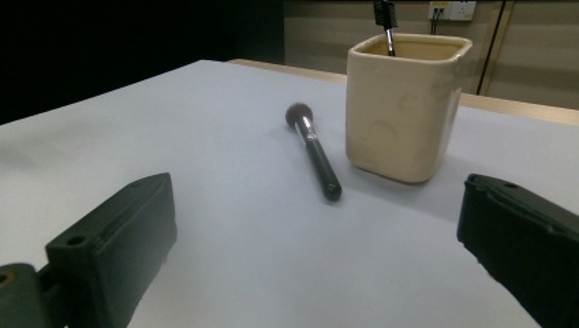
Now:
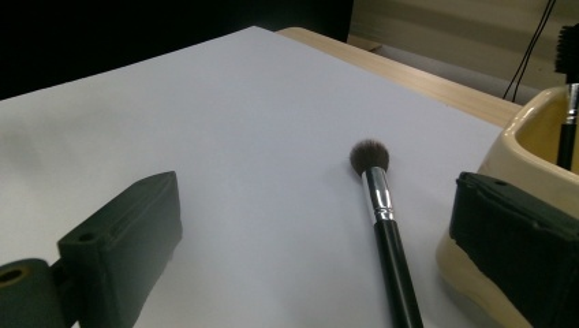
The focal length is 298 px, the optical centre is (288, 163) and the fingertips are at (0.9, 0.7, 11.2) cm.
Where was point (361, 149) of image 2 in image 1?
[291, 109]
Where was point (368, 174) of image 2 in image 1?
[298, 122]
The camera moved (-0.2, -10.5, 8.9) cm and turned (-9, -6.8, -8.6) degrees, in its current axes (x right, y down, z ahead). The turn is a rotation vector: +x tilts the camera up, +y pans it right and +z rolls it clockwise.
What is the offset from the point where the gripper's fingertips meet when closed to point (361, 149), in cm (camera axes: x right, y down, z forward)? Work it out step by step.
Match in image 1: (291, 109)
Lens distortion: small
Corrected for the turn = (291, 109) rotated by (9, 6.8, 8.6) degrees = (340, 62)
Parallax in y = 62 - 149 = -87 px
Pixels from centre = 62 - 163 = -101 px
Depth = (focal length · move down - pixels from centre · move ahead) / parallax = (298 · (-10.5) - (-101) · 8.9) / (-87) = (-3129 - (-898.9)) / (-87) = -2230.1 / (-87) = 25.6 cm
Right of the camera = (x - centre x) · depth / focal length = (361 - 288) · 25.6 / 298 = 6.3 cm
Down from the camera = (y - centre y) · depth / focal length = (149 - 163) · 25.6 / 298 = -1.2 cm
From the fingertips = (right, down, depth) - fingertips = (6.3, -1.2, 25.6) - (0.9, 0.7, 11.2) = (5.4, -1.9, 14.4) cm
Would the fingertips close on that exact spot? no
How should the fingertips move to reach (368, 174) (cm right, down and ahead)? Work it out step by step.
Match in image 1: (298, 122)
Lens distortion: small
Corrected for the turn = (298, 122) rotated by (9, 6.8, 8.6) degrees = (345, 77)
Parallax in y = 77 - 174 = -97 px
Pixels from centre = 77 - 163 = -86 px
Depth = (focal length · move down - pixels from centre · move ahead) / parallax = (298 · (-10.5) - (-86) · 8.9) / (-97) = (-3129 - (-765.4)) / (-97) = -2363.6 / (-97) = 24.4 cm
Right of the camera = (x - centre x) · depth / focal length = (368 - 288) · 24.4 / 298 = 6.6 cm
Down from the camera = (y - centre y) · depth / focal length = (174 - 163) · 24.4 / 298 = 0.9 cm
From the fingertips = (right, down, depth) - fingertips = (6.6, 0.9, 24.4) - (0.9, 0.7, 11.2) = (5.7, 0.2, 13.2) cm
Would the fingertips close on that exact spot? no
